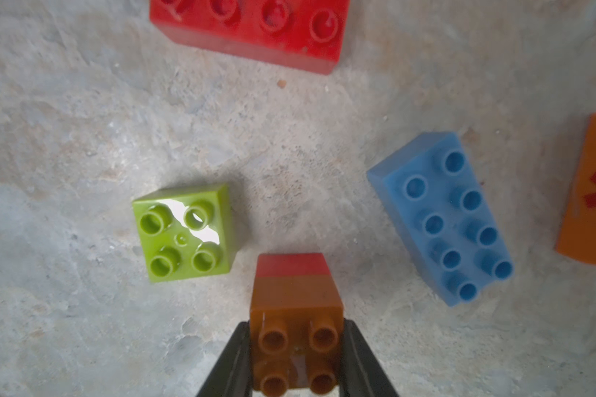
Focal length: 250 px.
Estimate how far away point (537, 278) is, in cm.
12.9
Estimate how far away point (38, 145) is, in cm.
10.4
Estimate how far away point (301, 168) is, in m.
0.112
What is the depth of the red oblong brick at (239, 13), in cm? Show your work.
Actual size ≈ 6.5 cm
Edges: (149, 10), (347, 17)
Size in pixels = sqrt((347 - 149)^2 + (17 - 10)^2) = 198 px
Depth = focal length * actual size / size in pixels = 250 * 6.5 / 198 = 8.2 cm
